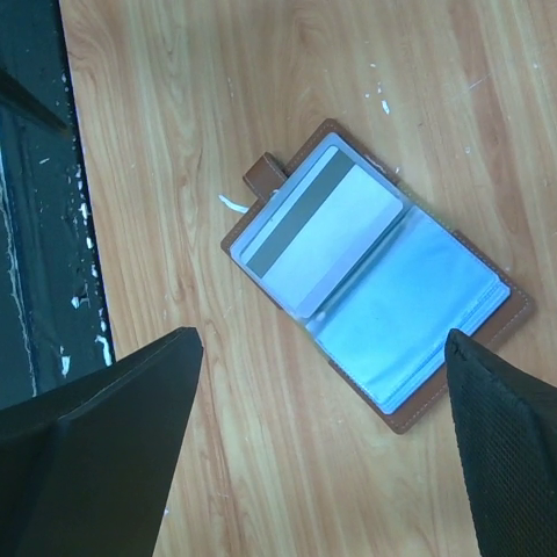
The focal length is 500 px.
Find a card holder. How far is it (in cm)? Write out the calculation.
Pixel: (370, 324)
Edges: (303, 326), (423, 209)
Apparent size = √((423 − 303)² + (326 − 209)²) = 168 px
True size ≈ 9.5 cm
Depth = focal length × true size ÷ apparent size = 500 × 9.5 ÷ 168 = 28.3 cm
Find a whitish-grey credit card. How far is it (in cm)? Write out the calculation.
Pixel: (335, 205)
Edges: (264, 288), (370, 167)
Apparent size = √((370 − 264)² + (288 − 167)²) = 161 px
True size ≈ 9.2 cm
Depth = focal length × true size ÷ apparent size = 500 × 9.2 ÷ 161 = 28.6 cm
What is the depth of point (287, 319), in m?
0.30
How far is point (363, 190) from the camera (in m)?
0.28
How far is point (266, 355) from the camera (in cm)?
30.6
